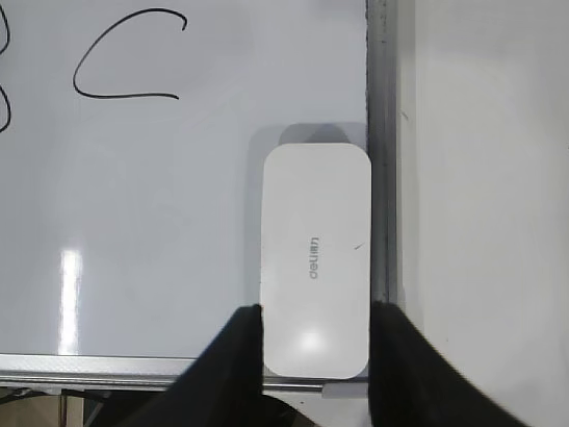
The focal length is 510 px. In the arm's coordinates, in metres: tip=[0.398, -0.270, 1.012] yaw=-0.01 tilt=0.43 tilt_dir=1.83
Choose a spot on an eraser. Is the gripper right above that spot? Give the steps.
Eraser: at (315, 229)
Where the gripper would land: (342, 274)
Gap right in the picture: about -0.015 m
Gap up in the picture: about 0.025 m
Picture right, in the arm's axes = (cos(yaw), sin(yaw)) = (cos(-0.01), sin(-0.01)) = (1.000, -0.010)
Picture up, in the arm's axes = (-sin(yaw), cos(yaw)) = (0.010, 1.000)
Move = gap right * picture right + gap up * picture up = -0.015 * (1.000, -0.010) + 0.025 * (0.010, 1.000) = (-0.015, 0.025) m
Target = tip + move = (0.398, -0.270) + (-0.015, 0.025) = (0.383, -0.245) m
Distance to move = sqrt((-0.015)^2 + 0.025^2) = 0.029 m
Lined up (within 0.02 m)? 0.029 >= 0.02, so no
